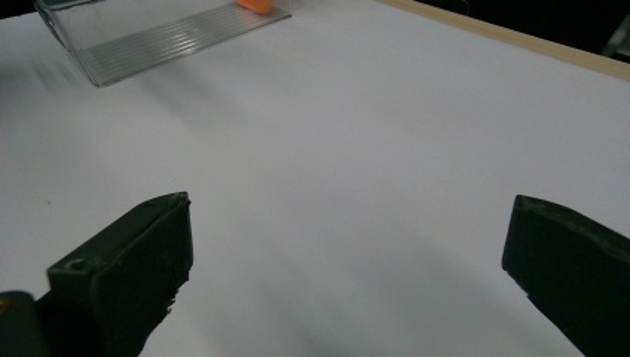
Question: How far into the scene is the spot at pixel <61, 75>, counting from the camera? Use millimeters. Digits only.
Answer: 335

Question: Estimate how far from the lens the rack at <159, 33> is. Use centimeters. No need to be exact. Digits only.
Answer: 39

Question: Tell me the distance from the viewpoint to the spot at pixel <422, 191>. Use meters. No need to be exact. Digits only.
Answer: 0.22

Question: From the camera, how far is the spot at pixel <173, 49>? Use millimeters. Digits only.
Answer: 364

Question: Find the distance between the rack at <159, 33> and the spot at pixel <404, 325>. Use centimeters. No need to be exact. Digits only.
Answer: 42

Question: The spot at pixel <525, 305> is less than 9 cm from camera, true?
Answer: no

